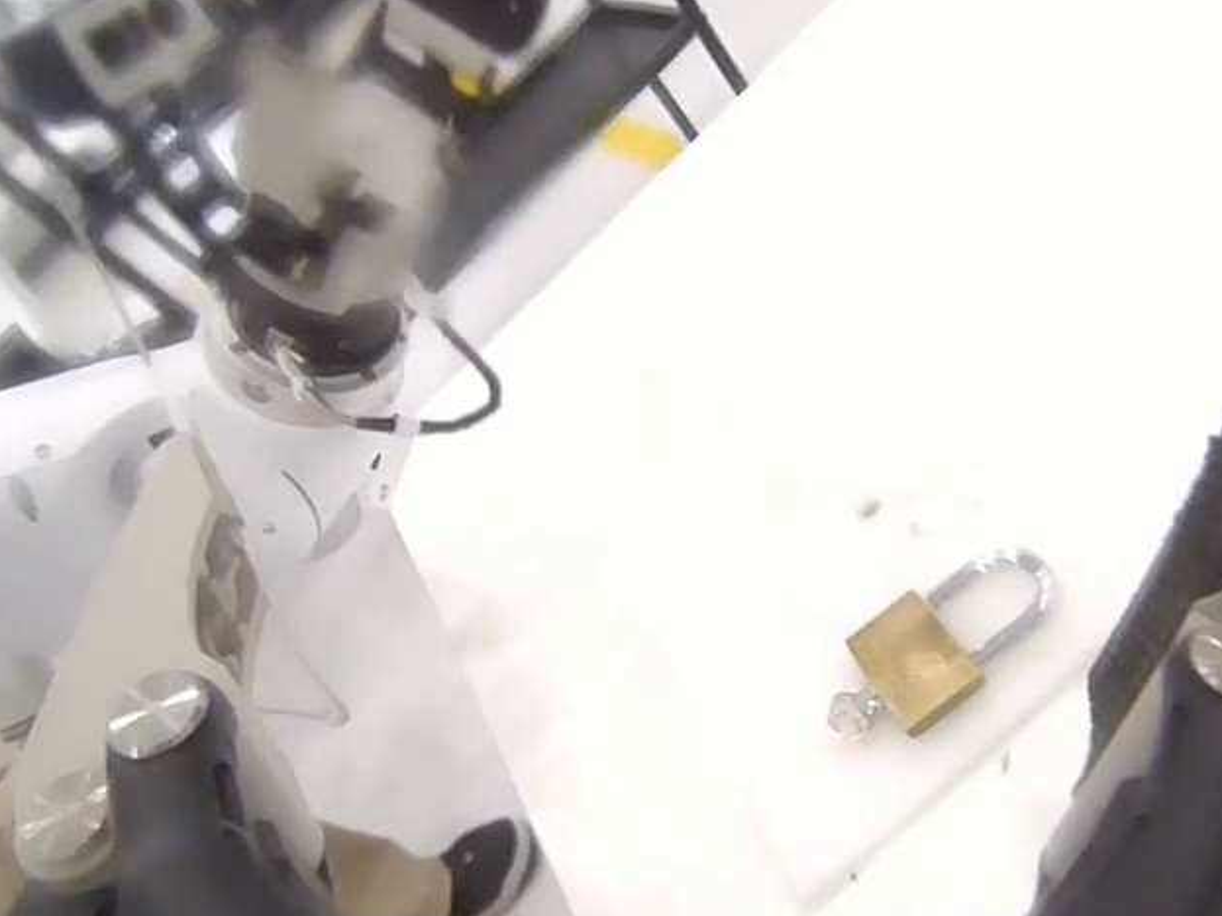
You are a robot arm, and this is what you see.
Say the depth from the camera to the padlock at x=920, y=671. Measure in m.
0.340
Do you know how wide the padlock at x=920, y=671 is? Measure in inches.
1.7
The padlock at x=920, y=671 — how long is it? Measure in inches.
3.9
